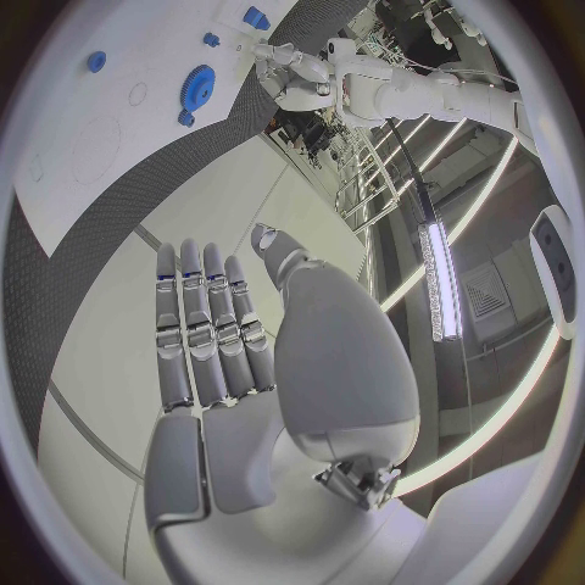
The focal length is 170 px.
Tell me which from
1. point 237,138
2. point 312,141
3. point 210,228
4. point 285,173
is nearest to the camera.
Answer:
point 237,138

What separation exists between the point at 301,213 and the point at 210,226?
628 millimetres

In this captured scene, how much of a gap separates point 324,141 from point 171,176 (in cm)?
173.6

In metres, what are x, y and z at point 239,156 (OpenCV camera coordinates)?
(-0.307, -0.704, 0.899)

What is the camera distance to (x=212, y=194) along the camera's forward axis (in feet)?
2.687

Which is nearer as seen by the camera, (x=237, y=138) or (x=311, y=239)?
(x=237, y=138)

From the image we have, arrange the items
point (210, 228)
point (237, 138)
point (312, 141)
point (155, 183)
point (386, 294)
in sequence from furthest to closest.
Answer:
point (386, 294) > point (312, 141) > point (210, 228) > point (237, 138) > point (155, 183)

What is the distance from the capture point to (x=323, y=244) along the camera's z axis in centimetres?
117.3

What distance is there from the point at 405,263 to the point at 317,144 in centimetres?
165.7

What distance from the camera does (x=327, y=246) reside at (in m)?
1.183

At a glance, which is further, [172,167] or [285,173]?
[285,173]

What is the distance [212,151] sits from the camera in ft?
1.104

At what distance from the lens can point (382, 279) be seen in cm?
208.3

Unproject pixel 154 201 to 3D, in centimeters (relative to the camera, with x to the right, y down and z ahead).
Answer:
(-25.4, -13.8, 23.4)

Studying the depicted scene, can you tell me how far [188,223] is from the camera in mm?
738

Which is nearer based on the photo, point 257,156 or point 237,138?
point 237,138

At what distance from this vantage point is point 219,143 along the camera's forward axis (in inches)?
13.30

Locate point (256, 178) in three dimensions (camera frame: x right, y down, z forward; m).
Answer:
(-0.207, -0.621, 1.008)

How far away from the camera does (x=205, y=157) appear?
324mm

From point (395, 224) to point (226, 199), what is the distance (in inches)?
93.97

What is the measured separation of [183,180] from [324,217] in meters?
1.051

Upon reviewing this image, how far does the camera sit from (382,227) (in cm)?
225.9

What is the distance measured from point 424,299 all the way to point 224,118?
226.5cm
